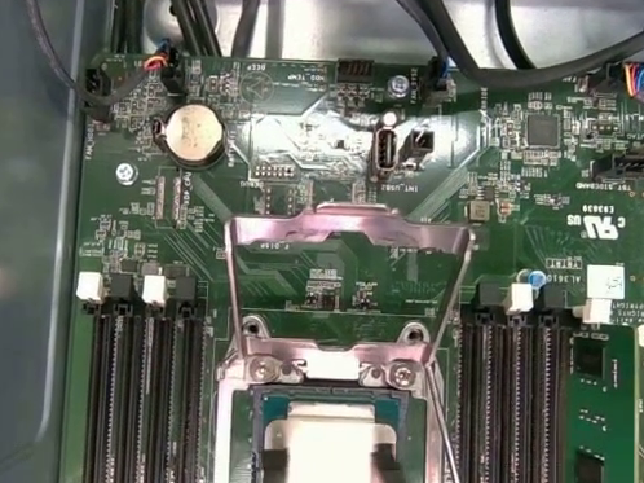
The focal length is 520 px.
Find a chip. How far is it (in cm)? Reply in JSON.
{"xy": [542, 126], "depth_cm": 18.1}
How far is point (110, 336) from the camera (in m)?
0.172
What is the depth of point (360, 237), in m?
0.178
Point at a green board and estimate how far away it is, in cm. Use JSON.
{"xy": [507, 167], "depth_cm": 18.0}
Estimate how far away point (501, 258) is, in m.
0.178
